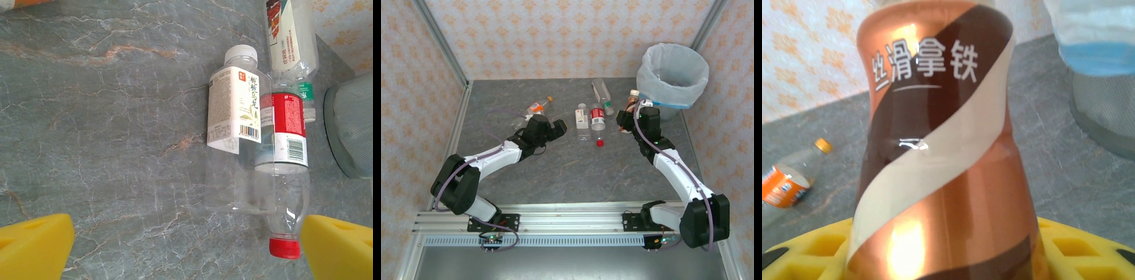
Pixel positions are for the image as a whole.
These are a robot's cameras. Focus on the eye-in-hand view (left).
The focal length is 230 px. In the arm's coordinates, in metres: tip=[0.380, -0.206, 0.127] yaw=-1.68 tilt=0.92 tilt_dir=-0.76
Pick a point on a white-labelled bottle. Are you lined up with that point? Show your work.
White-labelled bottle: pixel (236, 111)
Going straight down, the gripper lands at: (98, 212)
Offset right in the image ≈ 0.112 m
Offset up in the image ≈ 0.095 m
Image right, in the arm's axes = (cos(yaw), sin(yaw)) = (cos(-1.68), sin(-1.68)) = (-0.109, -0.994)
Image up, in the arm's axes = (-sin(yaw), cos(yaw)) = (0.994, -0.109)
Move = offset right × image right + offset up × image up = 0.112 × (-0.109, -0.994) + 0.095 × (0.994, -0.109) = (0.082, -0.122) m
Goal = tip + move = (0.380, -0.206) + (0.082, -0.122) = (0.462, -0.328) m
Length of the move = √(0.082² + (-0.122)²) = 0.147 m
Lined up (within 0.02 m)? 0.147 ≥ 0.02, so no
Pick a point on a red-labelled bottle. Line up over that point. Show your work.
Red-labelled bottle: pixel (285, 134)
Going straight down, the gripper lands at: (98, 212)
Offset right in the image ≈ 0.191 m
Offset up in the image ≈ 0.080 m
Image right, in the arm's axes = (cos(yaw), sin(yaw)) = (cos(-1.68), sin(-1.68)) = (-0.109, -0.994)
Image up, in the arm's axes = (-sin(yaw), cos(yaw)) = (0.994, -0.109)
Move = offset right × image right + offset up × image up = 0.191 × (-0.109, -0.994) + 0.080 × (0.994, -0.109) = (0.059, -0.199) m
Goal = tip + move = (0.380, -0.206) + (0.059, -0.199) = (0.439, -0.405) m
Length of the move = √(0.059² + (-0.199)²) = 0.208 m
Lined up already (within 0.02 m)? 0.208 ≥ 0.02, so no
